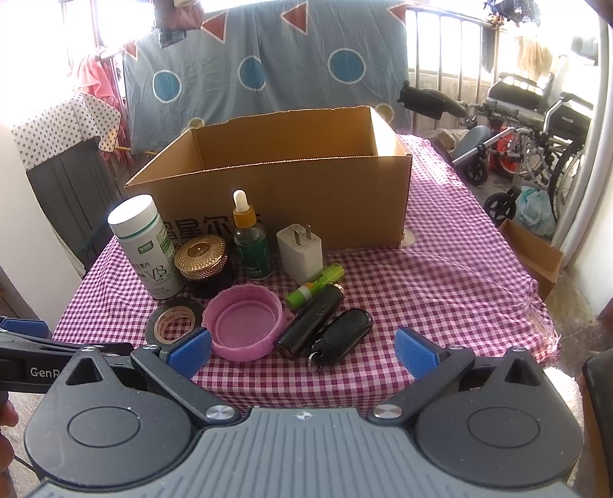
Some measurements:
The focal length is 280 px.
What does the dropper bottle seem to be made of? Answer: It seems to be made of tinted glass, with a rubber bulb on top.
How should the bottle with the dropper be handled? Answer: Grip the body gently, keep upright.
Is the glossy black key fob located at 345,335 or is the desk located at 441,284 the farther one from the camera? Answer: the desk
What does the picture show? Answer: A robot gripper faces a checkered cloth-covered table holding a cardboard box and small items such as bottles, a roll of tape and a pink dish, with a wheelchair in the background.
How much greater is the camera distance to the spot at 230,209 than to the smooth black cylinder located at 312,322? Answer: 5.3 cm
